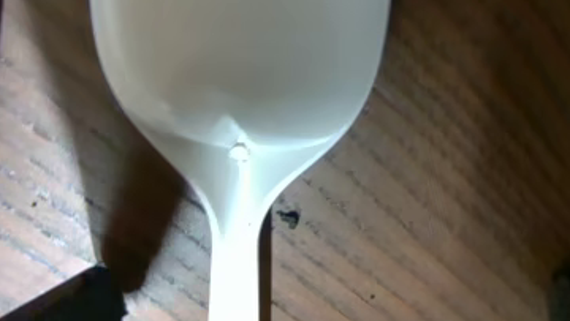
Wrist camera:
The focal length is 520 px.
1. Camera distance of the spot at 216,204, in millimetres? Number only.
87
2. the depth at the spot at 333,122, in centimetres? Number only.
7.6
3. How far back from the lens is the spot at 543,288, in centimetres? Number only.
9.4
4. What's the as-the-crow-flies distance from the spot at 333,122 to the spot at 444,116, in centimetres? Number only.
1.7
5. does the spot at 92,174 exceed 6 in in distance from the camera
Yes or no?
No
